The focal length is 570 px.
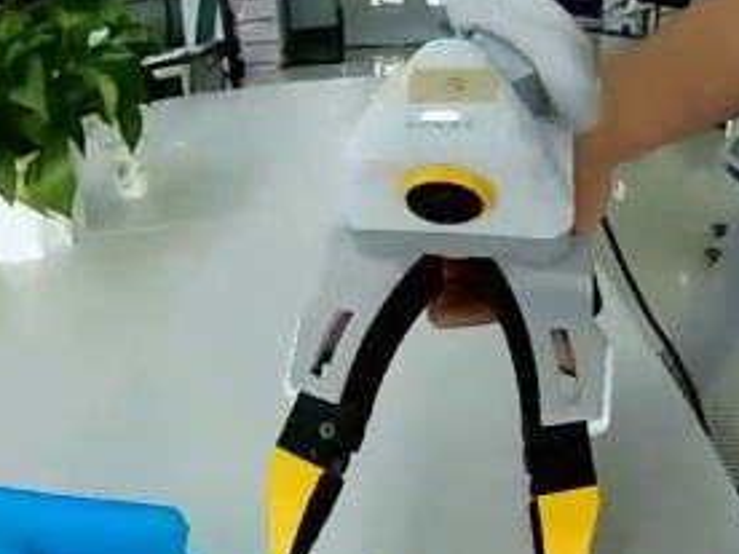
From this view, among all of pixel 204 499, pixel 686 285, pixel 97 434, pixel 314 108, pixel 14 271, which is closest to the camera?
pixel 204 499

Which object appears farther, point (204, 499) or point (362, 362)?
point (204, 499)

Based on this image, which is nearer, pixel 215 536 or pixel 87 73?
pixel 215 536

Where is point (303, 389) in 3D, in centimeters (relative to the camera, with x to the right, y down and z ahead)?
(-2.3, 4.0, 19.7)

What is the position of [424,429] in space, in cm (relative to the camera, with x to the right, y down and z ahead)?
(3.2, 8.8, 31.8)

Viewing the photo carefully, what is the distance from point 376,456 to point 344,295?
133mm

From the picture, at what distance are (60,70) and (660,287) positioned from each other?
2020mm

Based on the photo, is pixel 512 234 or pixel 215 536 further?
pixel 215 536

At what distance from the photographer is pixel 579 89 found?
0.497 ft

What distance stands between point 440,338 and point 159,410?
202 millimetres

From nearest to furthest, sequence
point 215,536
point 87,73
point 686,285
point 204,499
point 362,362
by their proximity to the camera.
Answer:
point 362,362
point 215,536
point 204,499
point 87,73
point 686,285

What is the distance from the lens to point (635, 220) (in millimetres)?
2500

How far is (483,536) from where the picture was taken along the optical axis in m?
0.247

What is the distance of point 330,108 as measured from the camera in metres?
1.243

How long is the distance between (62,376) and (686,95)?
448 mm

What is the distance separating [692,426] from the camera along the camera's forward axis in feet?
0.976

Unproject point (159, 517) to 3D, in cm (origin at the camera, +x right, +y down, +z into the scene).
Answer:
(-8.6, 9.6, 20.4)

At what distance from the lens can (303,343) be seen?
204 millimetres

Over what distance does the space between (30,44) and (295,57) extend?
19.233 feet

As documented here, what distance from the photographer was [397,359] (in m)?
0.382

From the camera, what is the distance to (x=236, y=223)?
0.631 m

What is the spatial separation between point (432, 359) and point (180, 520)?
216 millimetres

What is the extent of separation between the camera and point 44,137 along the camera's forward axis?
0.499 meters
